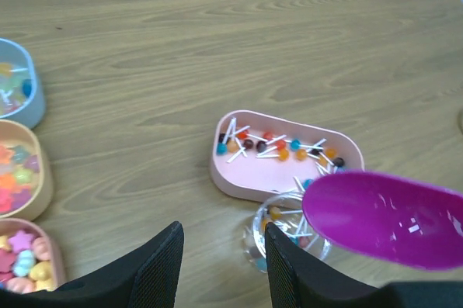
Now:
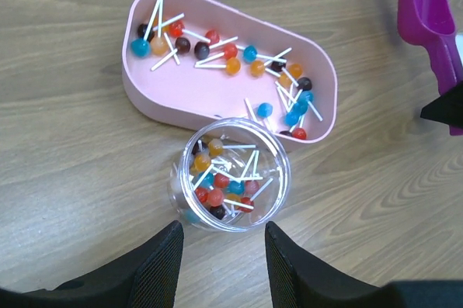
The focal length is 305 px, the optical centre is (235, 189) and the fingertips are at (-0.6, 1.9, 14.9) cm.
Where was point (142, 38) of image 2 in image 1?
[221, 142]
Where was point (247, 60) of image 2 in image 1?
[293, 149]
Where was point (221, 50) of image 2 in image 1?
[274, 144]
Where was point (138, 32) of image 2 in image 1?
[219, 139]
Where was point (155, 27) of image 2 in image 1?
[230, 135]
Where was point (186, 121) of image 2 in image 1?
[253, 196]
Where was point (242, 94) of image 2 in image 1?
[292, 173]
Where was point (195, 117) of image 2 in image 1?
[259, 192]
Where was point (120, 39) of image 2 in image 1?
[206, 144]
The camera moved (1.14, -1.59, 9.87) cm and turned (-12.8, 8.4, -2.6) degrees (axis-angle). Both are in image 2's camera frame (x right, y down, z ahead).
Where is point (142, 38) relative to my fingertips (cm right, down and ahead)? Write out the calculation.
Match in image 1: (221, 142)
Lens distortion: small
With the camera's turn undone = (221, 142) rotated by (12.8, -8.4, 2.6) degrees = (177, 65)
Disparity in x = 177 − 142 = 35 px
Pixels from centre = 177 − 235 = -58 px
Depth = (focal length × move right − pixels from centre × move ahead) ÷ disparity = (305 × 1.14 − (-58) × 9.87) ÷ 35 = (347.7 − (-572.46)) ÷ 35 = 920.16 ÷ 35 = 26.3 cm
Right of the camera ≈ -8.1 cm
Down from the camera ≈ -13.2 cm
Offset = (right, down, depth) − fingertips = (-8.1, -13.2, 26.3) − (-0.6, 1.9, 14.9) = (-7.5, -15.1, 11.4) cm
Between the fingers? no
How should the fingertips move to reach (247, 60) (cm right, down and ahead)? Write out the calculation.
Match in image 1: (293, 149)
Lens distortion: small, but the point shifts too little to triangulate reliably
Depth ≈ 29.4 cm
Right of the camera ≈ 1.2 cm
Down from the camera ≈ -12.6 cm
Offset = (right, down, depth) − fingertips = (1.2, -12.6, 29.4) − (-0.6, 1.9, 14.9) = (1.8, -14.5, 14.5) cm
Between the fingers? no
